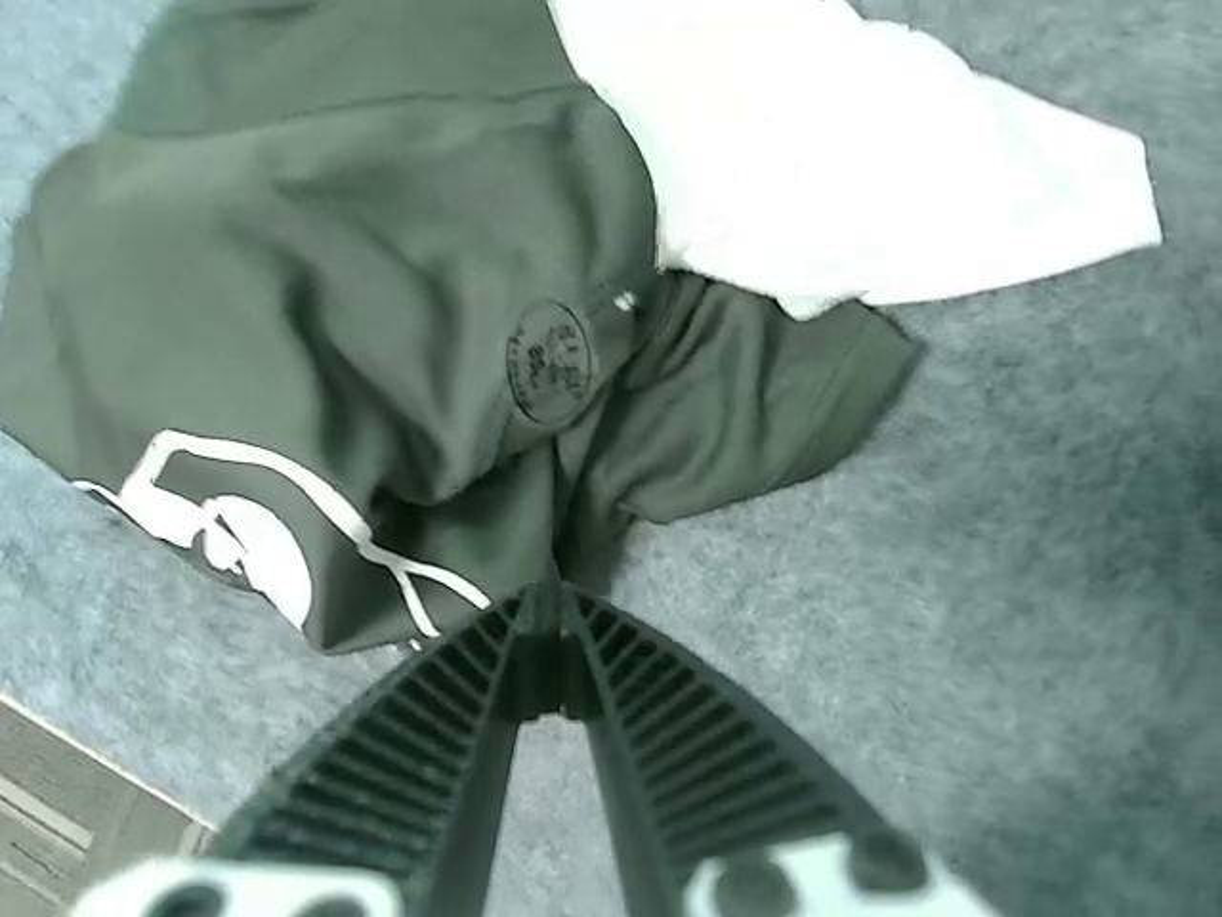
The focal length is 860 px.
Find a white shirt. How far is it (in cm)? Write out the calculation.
Location: (841, 155)
Endpoints: (646, 158), (1144, 158)
Apparent span = 1144 - 646 = 498 px
Actual span ≈ 14.0 cm
Distance from the camera = focal length × actual span / apparent span = 860 × 14.0 / 498 = 24.2 cm
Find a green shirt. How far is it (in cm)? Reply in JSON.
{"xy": [361, 323], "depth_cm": 21.5}
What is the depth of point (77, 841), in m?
1.047
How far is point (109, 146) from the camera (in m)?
0.232
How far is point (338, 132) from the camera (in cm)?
21.6
